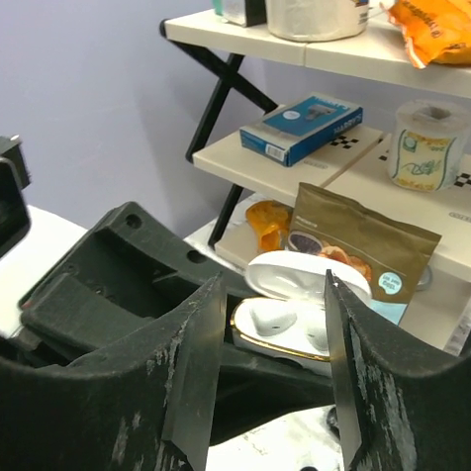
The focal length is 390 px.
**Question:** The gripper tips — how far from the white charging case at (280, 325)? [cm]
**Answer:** It's 1.8 cm.

